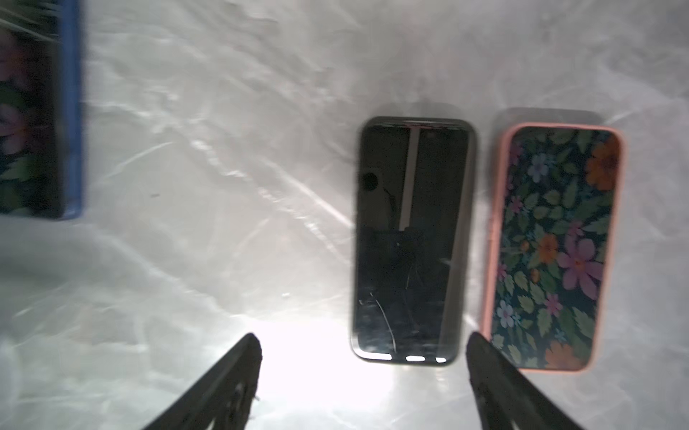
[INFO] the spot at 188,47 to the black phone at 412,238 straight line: 191 mm.
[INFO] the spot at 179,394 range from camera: 177 mm.
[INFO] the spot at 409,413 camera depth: 176 mm.
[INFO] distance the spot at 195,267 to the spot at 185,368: 71 mm.
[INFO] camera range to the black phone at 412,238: 156 mm.
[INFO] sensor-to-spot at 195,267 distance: 170 mm.
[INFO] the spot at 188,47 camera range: 161 mm.
